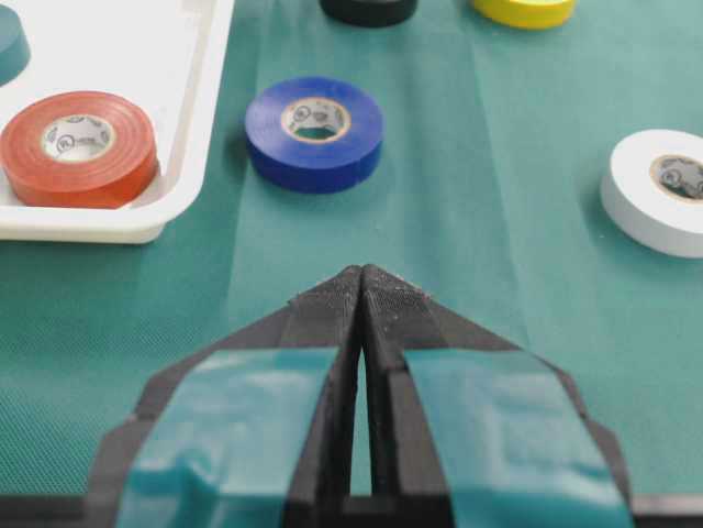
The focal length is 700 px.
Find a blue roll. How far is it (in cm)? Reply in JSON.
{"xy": [313, 127], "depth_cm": 39.5}
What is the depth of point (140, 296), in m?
0.314
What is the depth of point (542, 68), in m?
0.450
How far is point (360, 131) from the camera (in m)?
0.372
